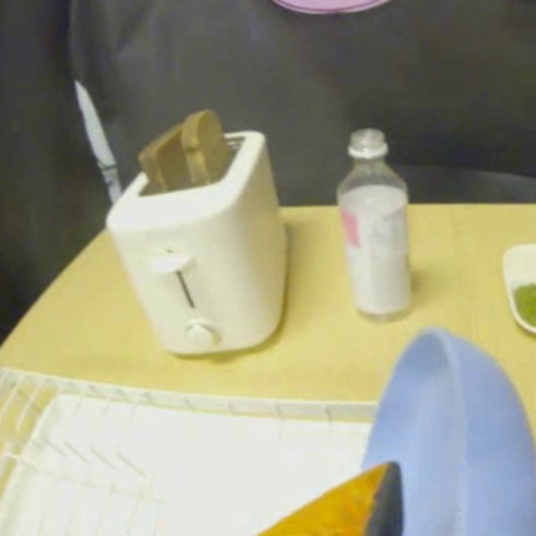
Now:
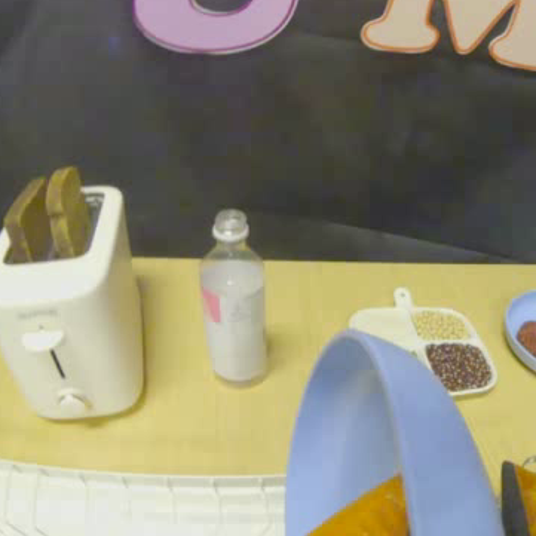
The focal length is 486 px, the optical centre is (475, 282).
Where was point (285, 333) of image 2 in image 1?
[434, 268]
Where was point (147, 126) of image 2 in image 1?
[291, 87]
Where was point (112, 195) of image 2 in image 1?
[253, 137]
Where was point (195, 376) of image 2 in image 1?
[336, 313]
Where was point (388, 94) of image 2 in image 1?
[529, 37]
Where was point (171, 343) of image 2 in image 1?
[315, 282]
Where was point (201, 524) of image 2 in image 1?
[308, 456]
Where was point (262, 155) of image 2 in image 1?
[412, 105]
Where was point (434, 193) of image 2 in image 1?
out of view
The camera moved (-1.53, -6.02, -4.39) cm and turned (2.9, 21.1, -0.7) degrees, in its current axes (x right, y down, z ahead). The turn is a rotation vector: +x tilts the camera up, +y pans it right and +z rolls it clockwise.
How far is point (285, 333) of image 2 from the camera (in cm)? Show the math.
Match in image 1: (434, 268)
Lens distortion: too large to triangulate
Depth ~ 54.8 cm
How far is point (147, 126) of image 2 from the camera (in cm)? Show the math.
Match in image 1: (291, 87)
Lens distortion: too large to triangulate
Depth ~ 61.3 cm
